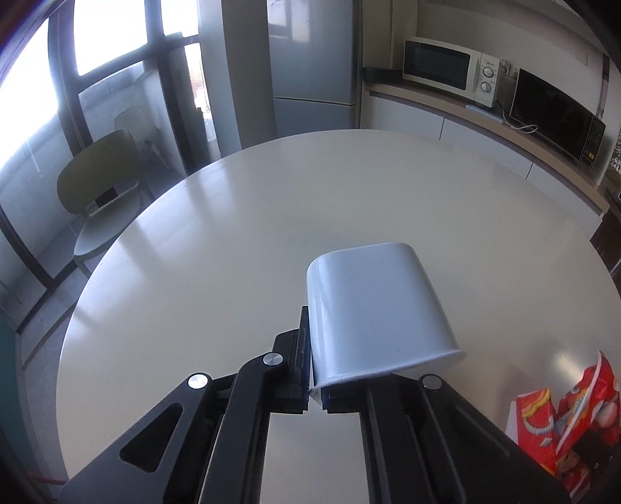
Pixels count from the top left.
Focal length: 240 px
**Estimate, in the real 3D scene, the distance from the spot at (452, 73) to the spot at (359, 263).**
104.7 centimetres.

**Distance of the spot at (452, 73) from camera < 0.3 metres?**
No.

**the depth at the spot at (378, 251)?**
10.5 centimetres.

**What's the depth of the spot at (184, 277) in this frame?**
17.7 centimetres.

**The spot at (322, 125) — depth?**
101.9 centimetres.

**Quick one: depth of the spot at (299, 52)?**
81.0 centimetres.

